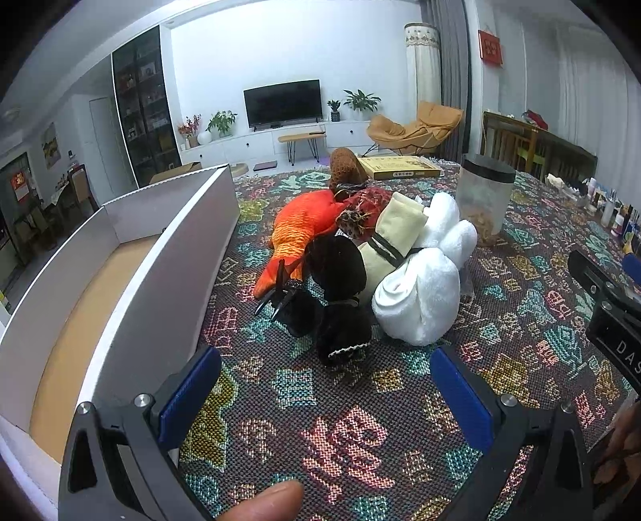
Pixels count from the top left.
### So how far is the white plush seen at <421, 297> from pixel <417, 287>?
9 mm

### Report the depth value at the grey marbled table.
I can't see the grey marbled table here.

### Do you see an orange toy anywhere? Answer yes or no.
yes

